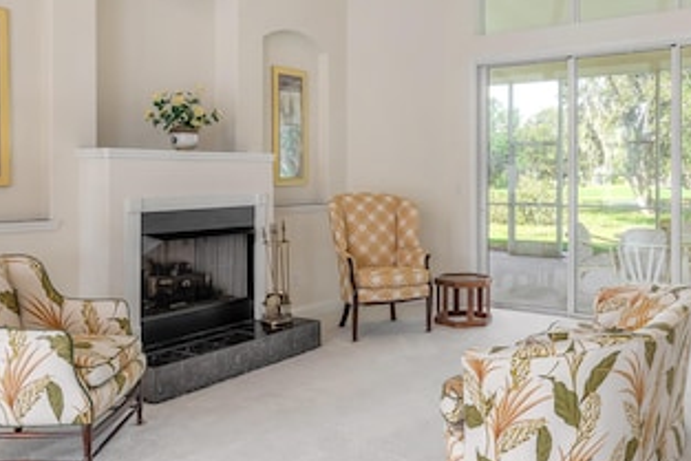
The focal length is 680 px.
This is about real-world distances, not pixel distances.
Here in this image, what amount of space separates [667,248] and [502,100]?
2148 mm

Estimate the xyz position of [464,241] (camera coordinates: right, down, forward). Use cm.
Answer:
(123, 10, 684)

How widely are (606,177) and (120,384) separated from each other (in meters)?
4.40

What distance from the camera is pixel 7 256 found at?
12.5 feet

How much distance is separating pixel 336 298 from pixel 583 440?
4.37 meters

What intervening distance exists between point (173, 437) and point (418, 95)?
4199 mm

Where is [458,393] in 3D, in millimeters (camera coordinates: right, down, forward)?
(465, 651, 2771)

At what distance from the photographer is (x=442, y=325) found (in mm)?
6014

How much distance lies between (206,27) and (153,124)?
3.37 feet

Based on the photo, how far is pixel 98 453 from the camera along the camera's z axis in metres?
3.52

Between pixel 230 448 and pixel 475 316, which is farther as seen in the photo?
pixel 475 316

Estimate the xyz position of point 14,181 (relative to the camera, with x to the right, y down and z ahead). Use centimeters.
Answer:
(-197, -32, 444)

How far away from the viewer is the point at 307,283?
645 cm

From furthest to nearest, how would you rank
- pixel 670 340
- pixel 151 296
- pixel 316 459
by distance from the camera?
pixel 151 296, pixel 316 459, pixel 670 340

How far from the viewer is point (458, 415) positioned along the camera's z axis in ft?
8.86

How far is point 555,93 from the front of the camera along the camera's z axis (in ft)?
20.5

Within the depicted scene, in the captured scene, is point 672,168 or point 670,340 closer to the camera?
point 670,340

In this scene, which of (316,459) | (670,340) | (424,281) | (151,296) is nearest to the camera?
(670,340)

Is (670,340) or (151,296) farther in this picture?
(151,296)

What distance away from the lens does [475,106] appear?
6658 millimetres

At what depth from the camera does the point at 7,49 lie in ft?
14.2

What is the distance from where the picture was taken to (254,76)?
227 inches

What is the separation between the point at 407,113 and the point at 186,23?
2.30 m
